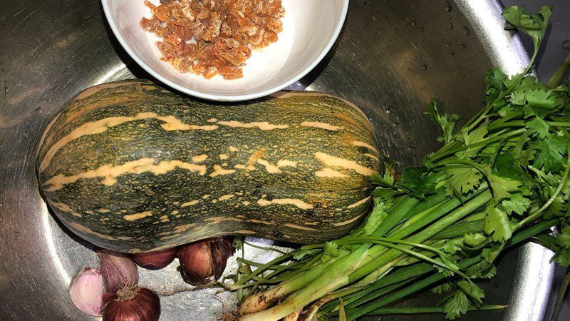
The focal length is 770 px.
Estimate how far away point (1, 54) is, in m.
0.55
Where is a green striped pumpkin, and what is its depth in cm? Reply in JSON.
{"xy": [205, 168], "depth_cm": 49.6}
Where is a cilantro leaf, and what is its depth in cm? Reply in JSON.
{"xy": [528, 21], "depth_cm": 50.0}
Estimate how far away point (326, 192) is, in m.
0.51
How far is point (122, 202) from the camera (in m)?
0.48
